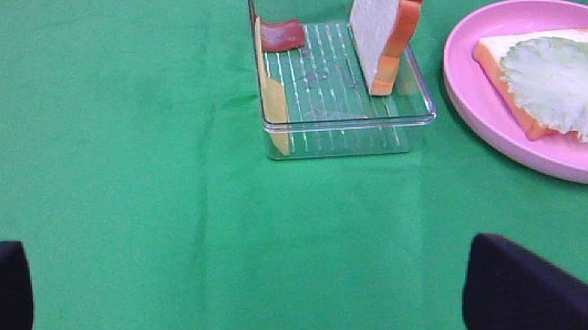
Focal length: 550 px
tool tip to the plate @ 471,107 along axis (cm) ... 32
lateral correction for the plate @ 471,107 ... right
